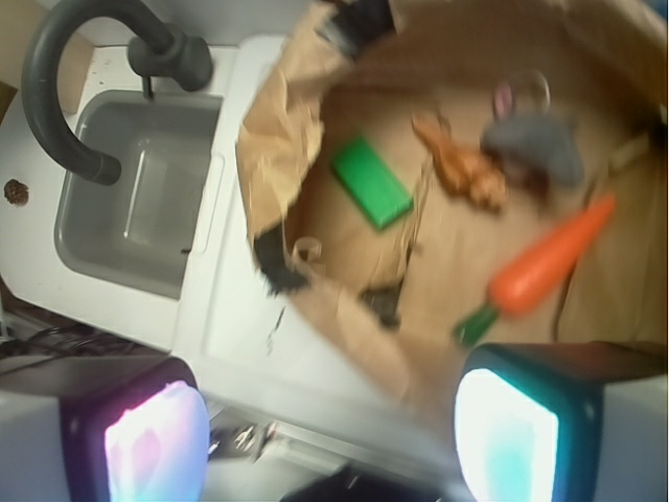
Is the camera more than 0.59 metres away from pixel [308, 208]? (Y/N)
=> N
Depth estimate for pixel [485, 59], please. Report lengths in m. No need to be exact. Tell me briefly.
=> Seen from the camera, pixel [485, 59] lies at a depth of 0.22 metres.
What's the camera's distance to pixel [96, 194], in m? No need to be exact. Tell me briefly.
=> The estimated depth of pixel [96, 194] from the camera is 0.37 metres.
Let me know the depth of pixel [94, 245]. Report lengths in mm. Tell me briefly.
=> From where the picture was taken, pixel [94, 245] is about 363 millimetres away.
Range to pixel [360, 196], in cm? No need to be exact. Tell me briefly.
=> Pixel [360, 196] lies at roughly 24 centimetres from the camera.
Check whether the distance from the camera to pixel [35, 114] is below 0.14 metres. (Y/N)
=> N
